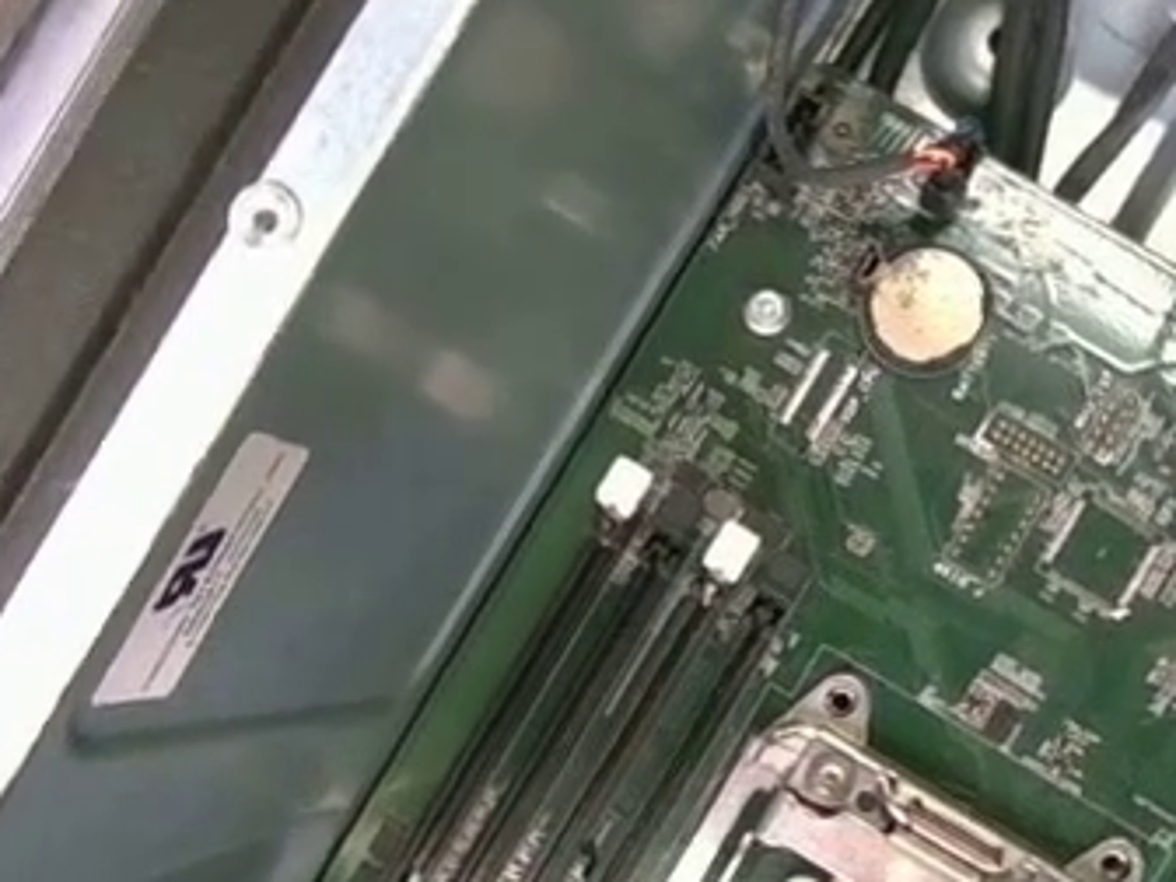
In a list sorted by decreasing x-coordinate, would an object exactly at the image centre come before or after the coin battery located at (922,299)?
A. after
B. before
A.
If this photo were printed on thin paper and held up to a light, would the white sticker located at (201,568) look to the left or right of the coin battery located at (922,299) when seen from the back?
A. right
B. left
A.
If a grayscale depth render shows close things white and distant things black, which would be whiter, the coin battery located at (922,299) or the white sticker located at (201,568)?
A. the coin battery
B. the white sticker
B.
